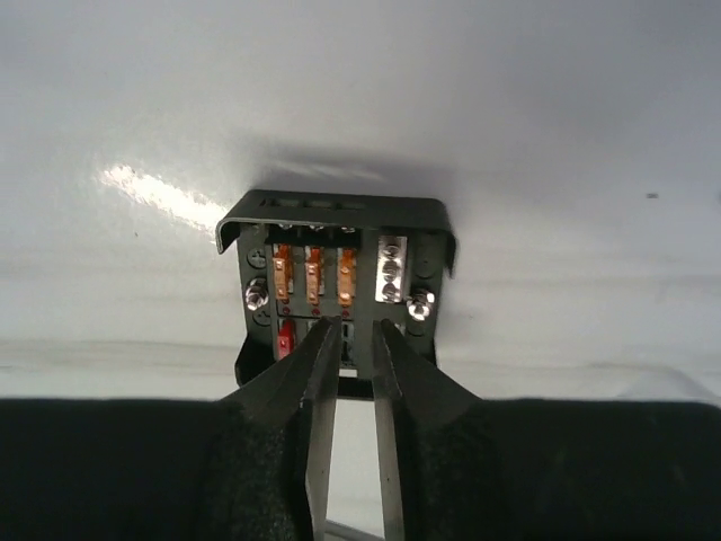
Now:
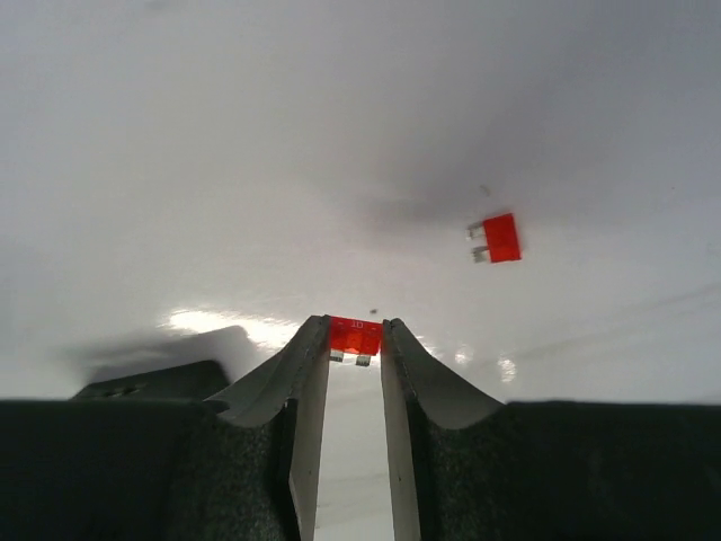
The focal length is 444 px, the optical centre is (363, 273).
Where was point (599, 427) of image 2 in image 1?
on the gripper
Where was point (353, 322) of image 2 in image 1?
moved
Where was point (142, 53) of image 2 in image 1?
out of view
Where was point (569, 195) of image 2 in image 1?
out of view
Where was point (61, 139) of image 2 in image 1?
out of view
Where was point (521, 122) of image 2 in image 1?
out of view
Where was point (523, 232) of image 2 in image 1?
out of view
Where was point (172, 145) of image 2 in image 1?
out of view
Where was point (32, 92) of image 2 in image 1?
out of view
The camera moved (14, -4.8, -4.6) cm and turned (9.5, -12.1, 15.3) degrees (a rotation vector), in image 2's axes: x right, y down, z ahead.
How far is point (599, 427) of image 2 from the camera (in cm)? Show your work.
Same point in image 1: it moves with the camera, so can't triangulate
Depth by eye: about 3.2 cm
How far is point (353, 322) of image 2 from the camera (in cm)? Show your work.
Same point in image 1: it moved, so can't triangulate
Depth by eye: about 14.8 cm
